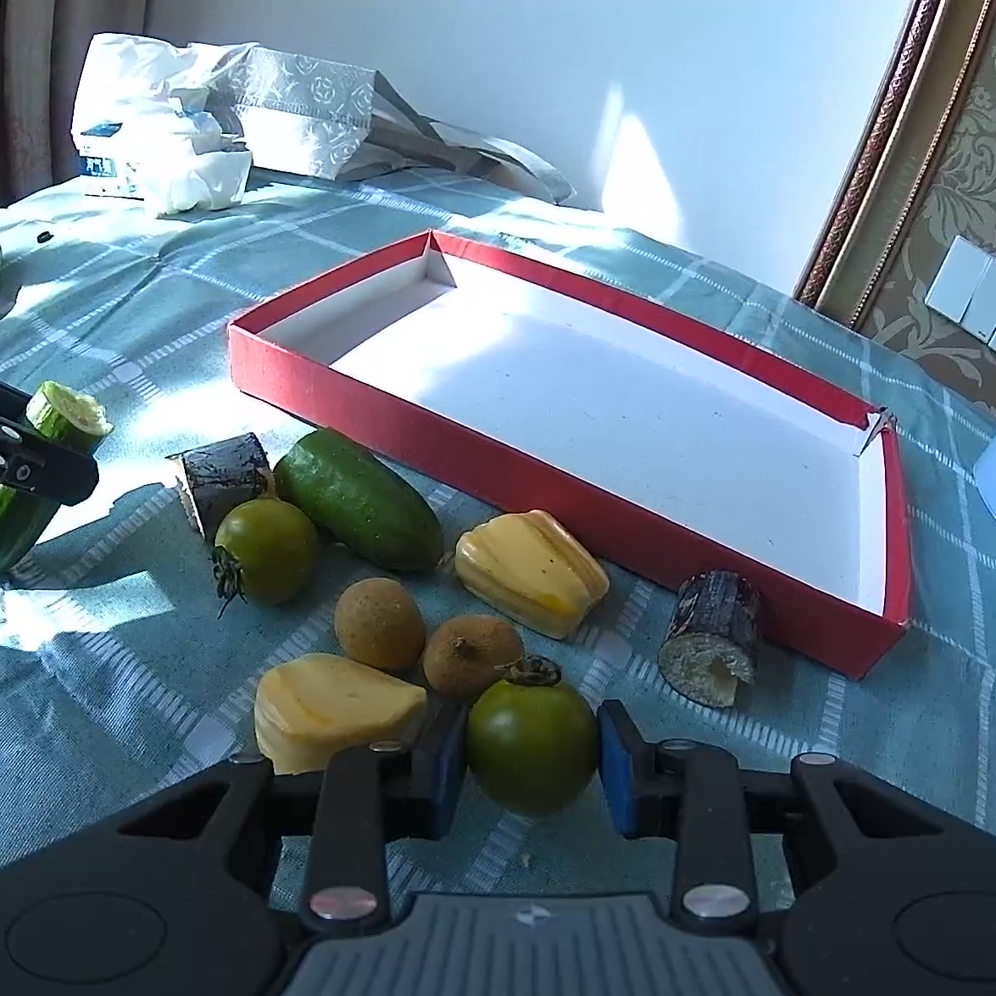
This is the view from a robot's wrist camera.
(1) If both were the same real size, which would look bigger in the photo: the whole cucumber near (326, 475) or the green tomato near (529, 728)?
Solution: The green tomato
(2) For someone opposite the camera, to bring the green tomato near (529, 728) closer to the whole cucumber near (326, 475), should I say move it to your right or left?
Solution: Right
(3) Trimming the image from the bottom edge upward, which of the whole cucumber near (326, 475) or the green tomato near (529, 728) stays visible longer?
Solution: The whole cucumber
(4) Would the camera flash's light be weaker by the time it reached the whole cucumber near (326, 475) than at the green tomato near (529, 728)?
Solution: Yes
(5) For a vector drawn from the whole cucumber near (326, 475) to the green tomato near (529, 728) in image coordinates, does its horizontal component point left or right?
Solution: Right
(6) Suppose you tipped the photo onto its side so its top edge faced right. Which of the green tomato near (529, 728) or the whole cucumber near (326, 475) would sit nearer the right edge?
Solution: The whole cucumber
